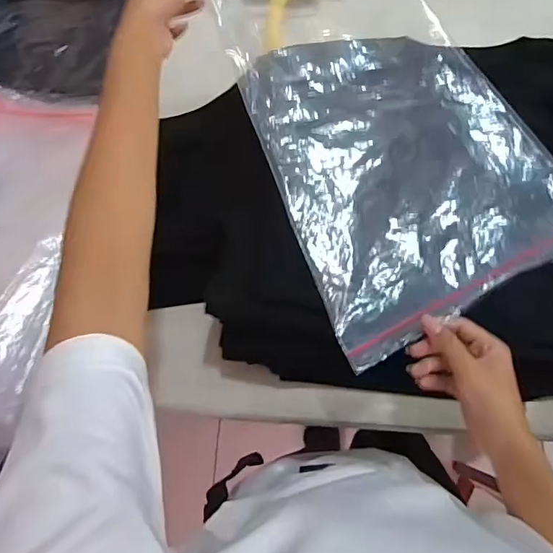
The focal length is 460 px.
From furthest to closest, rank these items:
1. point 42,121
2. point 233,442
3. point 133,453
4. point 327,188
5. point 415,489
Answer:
point 233,442 → point 42,121 → point 327,188 → point 415,489 → point 133,453

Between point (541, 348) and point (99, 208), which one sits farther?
point (541, 348)

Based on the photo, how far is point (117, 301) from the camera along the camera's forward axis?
30.4cm

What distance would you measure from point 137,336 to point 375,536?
17.6 centimetres

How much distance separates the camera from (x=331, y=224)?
42.5cm

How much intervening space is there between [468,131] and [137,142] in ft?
1.142

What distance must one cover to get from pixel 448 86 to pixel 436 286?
22.8cm

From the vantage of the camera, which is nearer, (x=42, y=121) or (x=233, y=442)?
(x=42, y=121)

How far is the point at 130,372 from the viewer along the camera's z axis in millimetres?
269

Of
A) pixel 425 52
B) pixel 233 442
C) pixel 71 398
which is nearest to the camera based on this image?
pixel 71 398

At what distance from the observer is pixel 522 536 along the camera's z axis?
31.9 centimetres

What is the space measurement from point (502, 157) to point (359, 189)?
6.42 inches

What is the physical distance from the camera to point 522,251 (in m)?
0.447

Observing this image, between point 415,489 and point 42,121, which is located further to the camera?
point 42,121

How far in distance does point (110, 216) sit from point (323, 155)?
0.703 ft

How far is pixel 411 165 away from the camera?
0.464m

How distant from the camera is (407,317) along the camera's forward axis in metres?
0.425

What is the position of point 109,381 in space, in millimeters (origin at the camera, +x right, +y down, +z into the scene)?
(-85, 50, 250)

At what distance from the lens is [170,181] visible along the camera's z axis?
543mm

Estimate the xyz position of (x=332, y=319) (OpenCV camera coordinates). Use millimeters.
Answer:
(49, 33, 413)

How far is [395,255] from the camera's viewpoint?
436mm

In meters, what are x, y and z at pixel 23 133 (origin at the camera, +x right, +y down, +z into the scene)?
(-0.319, -0.184, 0.566)

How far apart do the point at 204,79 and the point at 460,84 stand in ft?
0.998
